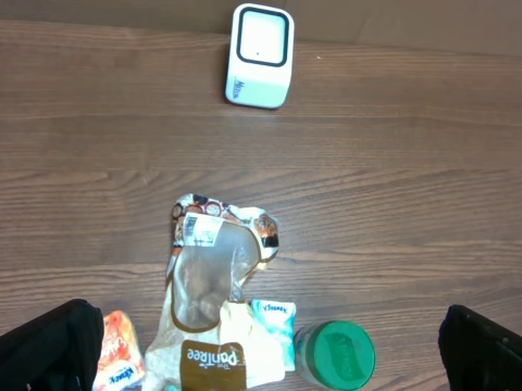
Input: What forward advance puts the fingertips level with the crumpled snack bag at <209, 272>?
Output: roughly 24.5cm
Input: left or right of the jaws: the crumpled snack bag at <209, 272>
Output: left
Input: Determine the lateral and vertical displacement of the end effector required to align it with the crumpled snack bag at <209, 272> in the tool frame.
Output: left by 6.3cm; down by 17.6cm
